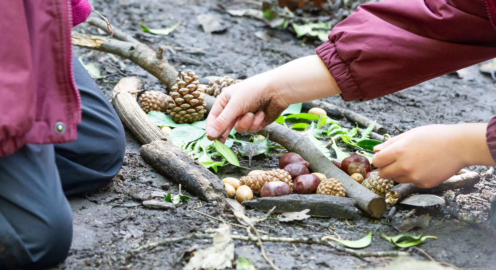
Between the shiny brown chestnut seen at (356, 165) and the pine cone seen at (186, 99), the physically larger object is the pine cone.
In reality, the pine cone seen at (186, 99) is four centimetres wide.
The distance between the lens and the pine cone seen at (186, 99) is seventy-three centimetres.
